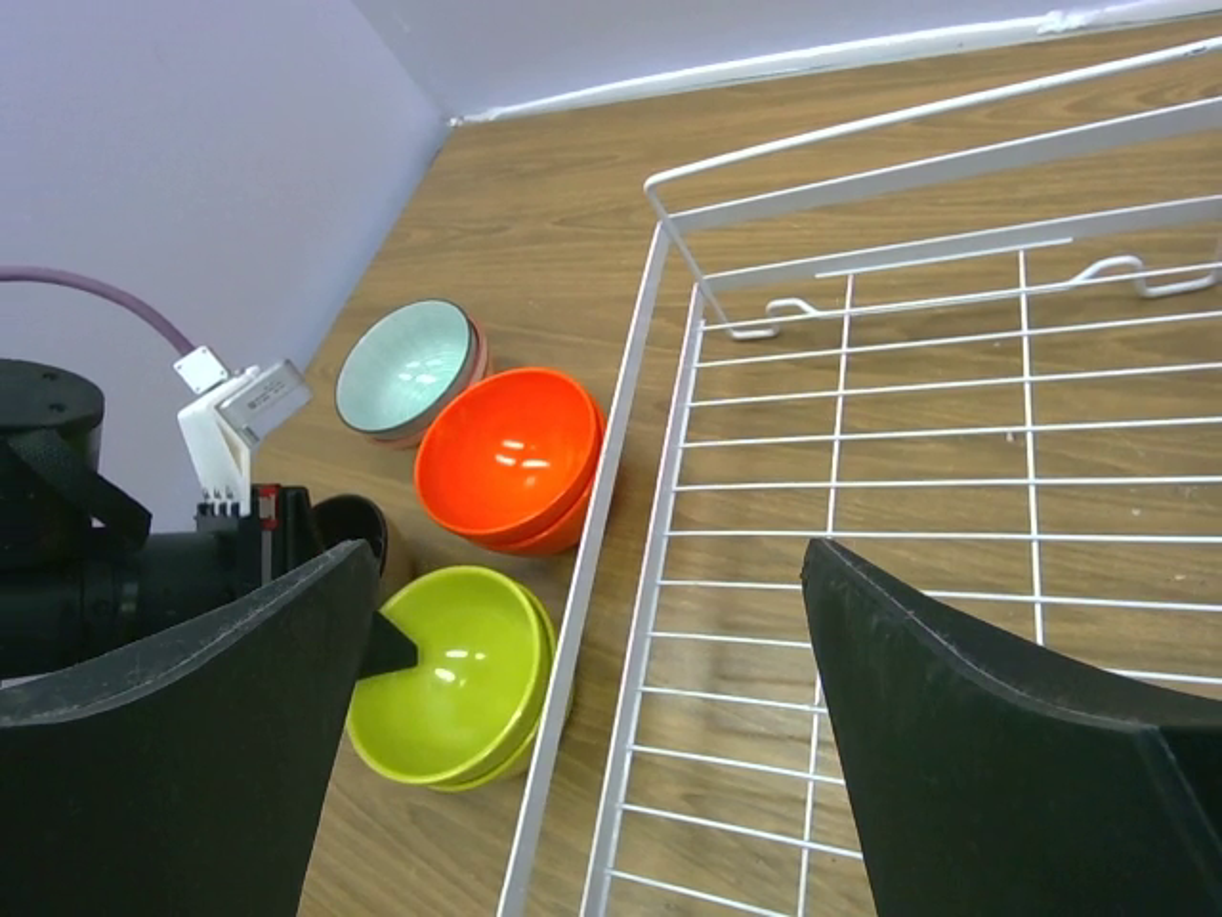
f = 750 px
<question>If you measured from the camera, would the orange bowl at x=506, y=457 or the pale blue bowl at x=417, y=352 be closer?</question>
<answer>The orange bowl.</answer>
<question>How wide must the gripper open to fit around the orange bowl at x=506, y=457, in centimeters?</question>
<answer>11 centimeters, roughly.</answer>
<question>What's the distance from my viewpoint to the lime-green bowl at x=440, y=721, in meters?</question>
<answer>It's 0.41 meters away.</answer>
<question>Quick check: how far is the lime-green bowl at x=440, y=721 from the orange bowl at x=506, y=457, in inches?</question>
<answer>My estimate is 6 inches.</answer>
